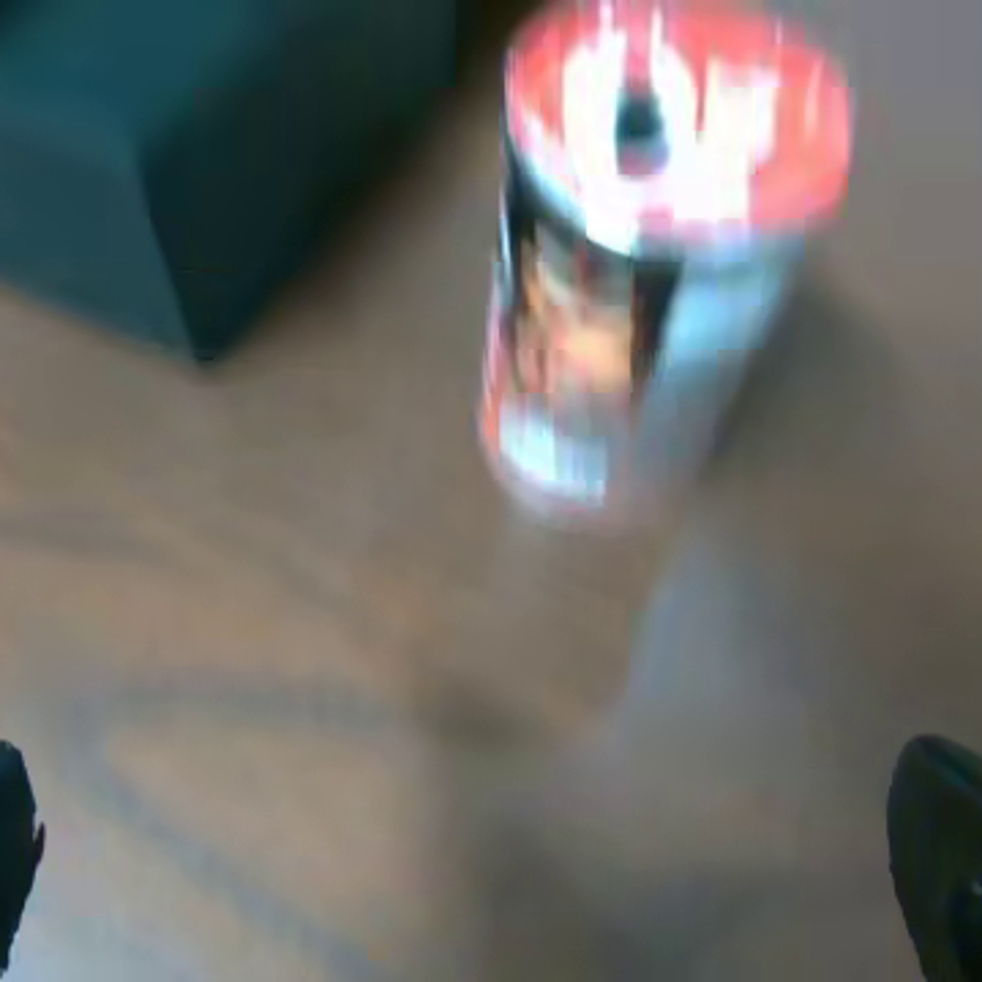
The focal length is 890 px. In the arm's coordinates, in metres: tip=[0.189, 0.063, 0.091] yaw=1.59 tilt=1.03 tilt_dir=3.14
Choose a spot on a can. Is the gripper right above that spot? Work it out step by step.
Can: at (677, 99)
Going straight down, the gripper lands at: (432, 944)
Error right in the image: about 0.046 m
Error up in the image: about 0.140 m
Image right, in the arm's axes = (cos(yaw), sin(yaw)) = (cos(1.59), sin(1.59)) = (-0.019, 1.000)
Image up, in the arm's axes = (-sin(yaw), cos(yaw)) = (-1.000, -0.019)
Move = error right * image right + error up * image up = 0.046 * (-0.019, 1.000) + 0.140 * (-1.000, -0.019) = (-0.141, 0.043) m
Goal = tip + move = (0.189, 0.063) + (-0.141, 0.043) = (0.048, 0.106) m
Length of the move = sqrt((-0.141)^2 + 0.043^2) = 0.147 m
Lined up (within 0.02 m)? 0.147 >= 0.02, so no
